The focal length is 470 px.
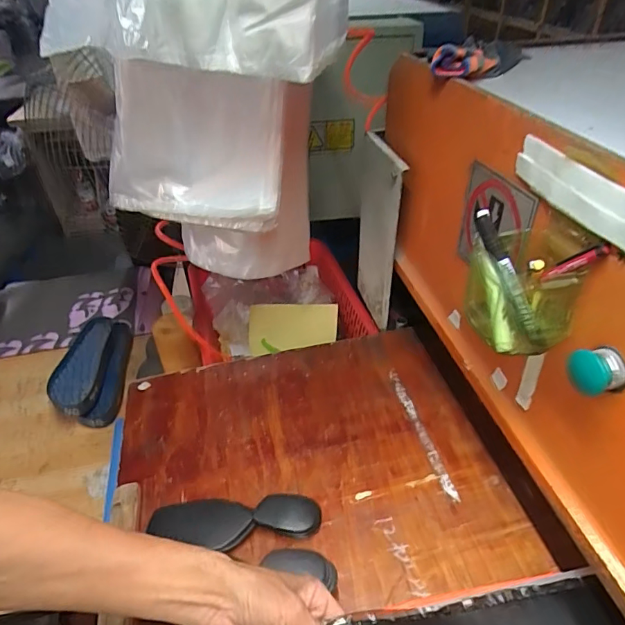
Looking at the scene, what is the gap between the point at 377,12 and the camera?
1.018 meters

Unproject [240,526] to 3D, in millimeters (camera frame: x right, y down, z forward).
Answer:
(-86, 257, 560)

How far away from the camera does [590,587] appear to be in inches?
18.03

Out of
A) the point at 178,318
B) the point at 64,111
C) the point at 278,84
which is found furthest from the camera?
the point at 64,111

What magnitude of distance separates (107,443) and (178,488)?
15.22 inches

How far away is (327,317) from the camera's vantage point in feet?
3.389

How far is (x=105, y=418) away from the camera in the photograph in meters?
0.982

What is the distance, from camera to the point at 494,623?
0.429 metres

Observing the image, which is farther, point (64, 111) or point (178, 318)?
point (64, 111)

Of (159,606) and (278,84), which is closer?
(159,606)

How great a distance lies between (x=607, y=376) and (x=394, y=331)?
0.486 meters

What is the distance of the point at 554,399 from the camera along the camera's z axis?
47.5 centimetres

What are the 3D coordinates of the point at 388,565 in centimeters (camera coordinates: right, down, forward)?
(8.8, 29.4, 54.3)

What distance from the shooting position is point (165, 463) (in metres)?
0.657

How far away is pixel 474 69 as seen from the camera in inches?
21.59

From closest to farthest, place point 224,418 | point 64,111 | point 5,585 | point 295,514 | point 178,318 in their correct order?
point 5,585
point 295,514
point 224,418
point 178,318
point 64,111

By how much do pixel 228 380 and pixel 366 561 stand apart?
35.3 centimetres

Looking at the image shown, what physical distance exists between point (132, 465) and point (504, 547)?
0.493 m

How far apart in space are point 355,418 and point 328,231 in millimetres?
776

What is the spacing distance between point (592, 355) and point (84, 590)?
0.446m

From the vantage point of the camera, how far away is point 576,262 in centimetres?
38.4

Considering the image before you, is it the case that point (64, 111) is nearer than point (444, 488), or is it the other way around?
point (444, 488)

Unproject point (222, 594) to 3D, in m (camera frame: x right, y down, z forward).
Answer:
(-0.074, 0.232, 0.384)
